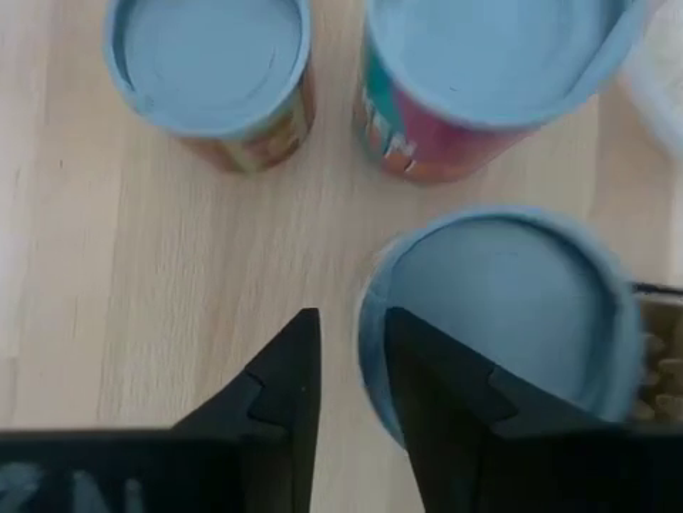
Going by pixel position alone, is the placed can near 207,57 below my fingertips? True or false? False.
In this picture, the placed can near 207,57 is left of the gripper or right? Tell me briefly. Left, no doubt.
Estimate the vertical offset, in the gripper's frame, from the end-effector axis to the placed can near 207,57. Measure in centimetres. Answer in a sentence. It's 6.4 centimetres up.
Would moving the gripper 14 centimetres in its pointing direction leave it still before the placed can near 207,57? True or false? False.
